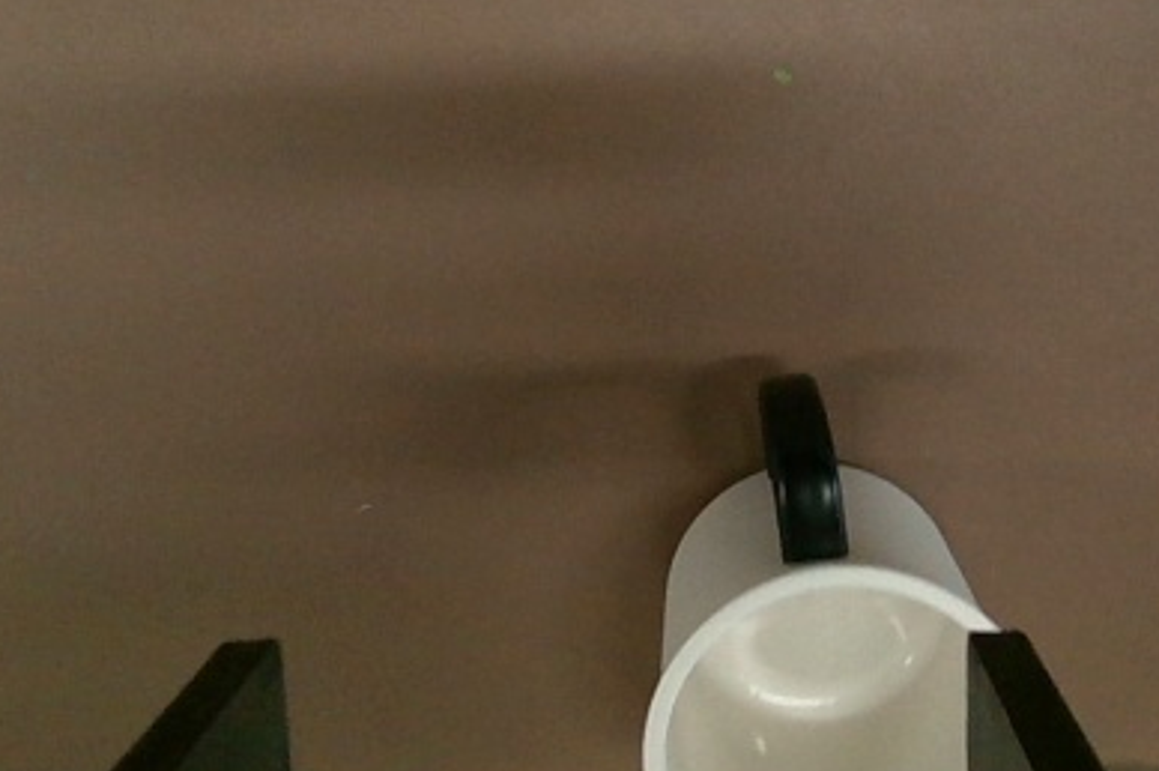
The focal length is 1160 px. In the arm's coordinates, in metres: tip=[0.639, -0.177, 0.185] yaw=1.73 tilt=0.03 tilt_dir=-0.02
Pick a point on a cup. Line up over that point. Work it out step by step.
Cup: pixel (805, 736)
Spot straight below the gripper: (665, 343)
Offset right in the picture ≈ 0.040 m
Offset up in the picture ≈ -0.120 m
Picture right, in the arm's axes = (cos(yaw), sin(yaw)) = (cos(1.73), sin(1.73)) = (-0.159, 0.987)
Picture up, in the arm's axes = (-sin(yaw), cos(yaw)) = (-0.987, -0.159)
Move = offset right × picture right + offset up × picture up = 0.040 × (-0.159, 0.987) + (-0.120) × (-0.987, -0.159) = (0.112, 0.059) m
Goal = tip + move = (0.639, -0.177) + (0.112, 0.059) = (0.751, -0.118) m
Distance to move = √(0.112² + 0.059²) = 0.127 m
Lined up before the move (within 0.02 m)? 0.127 ≥ 0.02, so no
